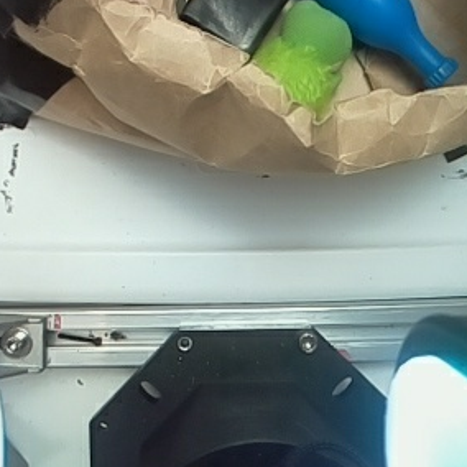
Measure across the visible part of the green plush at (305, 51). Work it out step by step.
Real size ≈ 3.7 cm
Endpoints: (277, 34), (341, 74)
Size in pixels = sqrt((341 - 277)^2 + (74 - 34)^2) = 75 px
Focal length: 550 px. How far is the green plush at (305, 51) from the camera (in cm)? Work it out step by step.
Depth = focal length * real size / size in pixels = 550 * 3.7 / 75 = 27.1 cm
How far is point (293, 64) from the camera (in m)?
0.253
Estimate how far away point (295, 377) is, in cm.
25.6
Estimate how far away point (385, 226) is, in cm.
27.3
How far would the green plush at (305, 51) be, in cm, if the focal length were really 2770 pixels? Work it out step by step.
Depth = focal length * real size / size in pixels = 2770 * 3.7 / 75 = 136.7 cm
